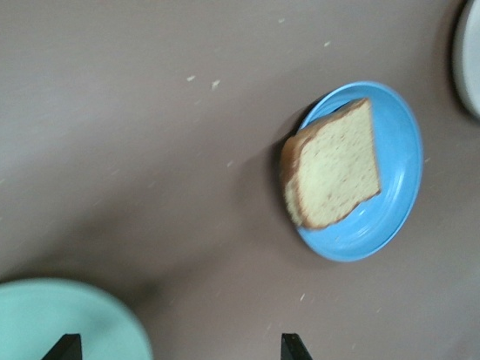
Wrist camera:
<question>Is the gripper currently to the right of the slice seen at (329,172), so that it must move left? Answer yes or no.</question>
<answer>No.</answer>
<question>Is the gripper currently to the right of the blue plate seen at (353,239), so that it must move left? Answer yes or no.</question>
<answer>No.</answer>
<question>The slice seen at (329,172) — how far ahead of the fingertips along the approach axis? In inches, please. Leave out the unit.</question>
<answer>7.1</answer>
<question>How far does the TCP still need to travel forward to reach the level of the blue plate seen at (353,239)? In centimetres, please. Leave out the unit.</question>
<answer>24.9</answer>
